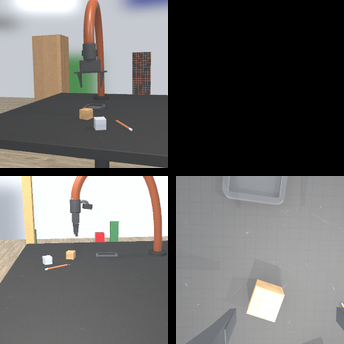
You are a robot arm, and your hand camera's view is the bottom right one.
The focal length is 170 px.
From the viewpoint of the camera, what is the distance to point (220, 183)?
0.750ft

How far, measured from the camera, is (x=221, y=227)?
23.6 centimetres

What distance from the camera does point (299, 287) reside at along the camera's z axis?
0.796ft

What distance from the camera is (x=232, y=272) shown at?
243 millimetres

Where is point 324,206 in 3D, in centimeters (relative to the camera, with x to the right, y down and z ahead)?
(8.9, -7.3, 22.7)

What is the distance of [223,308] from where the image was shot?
250 millimetres

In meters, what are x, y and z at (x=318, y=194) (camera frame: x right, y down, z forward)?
(0.080, -0.089, 0.226)

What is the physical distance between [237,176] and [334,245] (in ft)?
0.533

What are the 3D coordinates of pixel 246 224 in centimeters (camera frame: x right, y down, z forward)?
(-1.8, -4.8, 23.4)

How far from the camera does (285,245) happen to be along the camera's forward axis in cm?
23.6

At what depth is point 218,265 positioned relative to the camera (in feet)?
0.795

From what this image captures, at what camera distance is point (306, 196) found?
227 mm

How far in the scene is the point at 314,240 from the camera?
0.766ft
